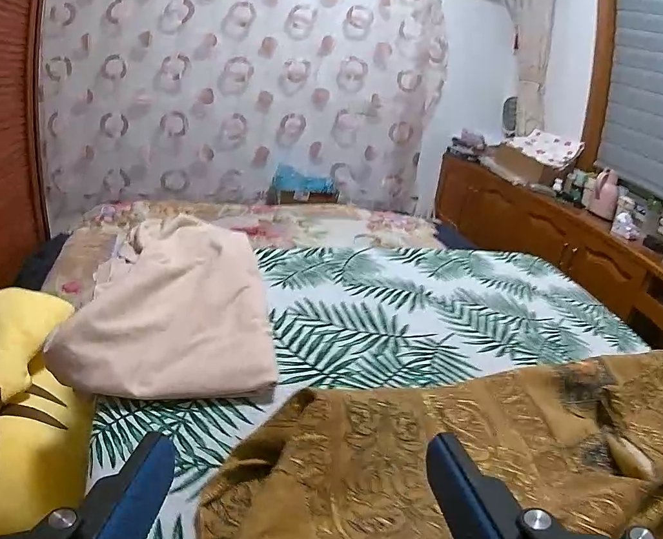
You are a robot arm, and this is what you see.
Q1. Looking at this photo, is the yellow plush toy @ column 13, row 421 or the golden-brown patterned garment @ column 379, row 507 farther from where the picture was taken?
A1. the yellow plush toy

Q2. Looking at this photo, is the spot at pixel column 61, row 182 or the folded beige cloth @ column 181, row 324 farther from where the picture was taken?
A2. the spot at pixel column 61, row 182

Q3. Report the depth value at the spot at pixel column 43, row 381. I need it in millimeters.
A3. about 345 millimeters

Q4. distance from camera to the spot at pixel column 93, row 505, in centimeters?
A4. about 6.4 centimeters

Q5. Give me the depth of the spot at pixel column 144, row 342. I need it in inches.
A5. about 10.8 inches

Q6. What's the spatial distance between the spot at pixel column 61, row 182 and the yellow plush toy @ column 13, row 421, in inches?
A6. about 78.9 inches

